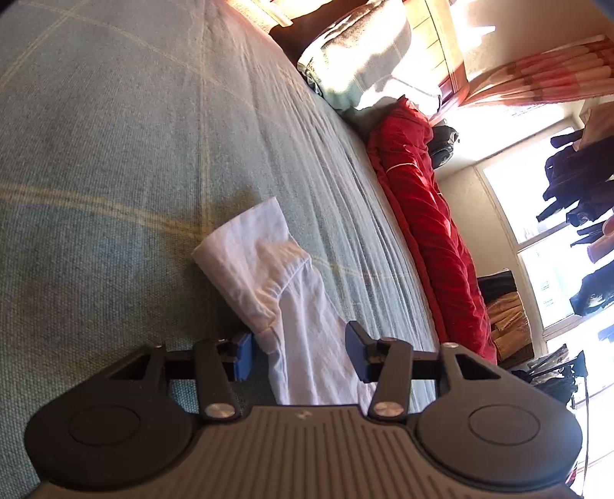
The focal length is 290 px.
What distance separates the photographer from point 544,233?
172.5 cm

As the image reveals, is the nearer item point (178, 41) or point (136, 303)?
point (136, 303)

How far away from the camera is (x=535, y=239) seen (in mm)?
1774

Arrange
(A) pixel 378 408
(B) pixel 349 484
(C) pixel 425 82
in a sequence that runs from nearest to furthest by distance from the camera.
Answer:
(B) pixel 349 484 < (A) pixel 378 408 < (C) pixel 425 82

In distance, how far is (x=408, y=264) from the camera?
1.998ft

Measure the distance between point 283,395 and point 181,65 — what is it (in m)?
0.254

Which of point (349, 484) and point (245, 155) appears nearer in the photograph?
point (349, 484)

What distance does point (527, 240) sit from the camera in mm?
1817

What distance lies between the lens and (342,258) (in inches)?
11.56

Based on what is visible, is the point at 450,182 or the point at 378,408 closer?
the point at 378,408

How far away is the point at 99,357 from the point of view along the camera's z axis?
0.079 m

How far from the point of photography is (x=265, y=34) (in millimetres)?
509

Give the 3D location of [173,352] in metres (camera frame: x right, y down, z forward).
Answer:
(-0.045, 0.032, 0.087)

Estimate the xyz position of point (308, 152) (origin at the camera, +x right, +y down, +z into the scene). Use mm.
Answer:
(7, -135, 347)

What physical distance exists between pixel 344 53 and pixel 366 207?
0.432 m

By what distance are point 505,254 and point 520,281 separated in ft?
0.859

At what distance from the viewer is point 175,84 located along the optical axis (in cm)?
16.9

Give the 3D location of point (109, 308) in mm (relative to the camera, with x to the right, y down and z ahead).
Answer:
(-74, 19, 90)

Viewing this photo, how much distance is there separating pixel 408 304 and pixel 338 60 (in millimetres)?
595

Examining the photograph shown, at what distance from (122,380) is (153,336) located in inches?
1.54

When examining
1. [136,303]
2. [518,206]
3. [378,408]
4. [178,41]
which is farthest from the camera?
[518,206]

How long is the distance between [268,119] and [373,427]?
0.988 feet

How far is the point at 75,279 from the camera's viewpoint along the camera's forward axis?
0.266ft
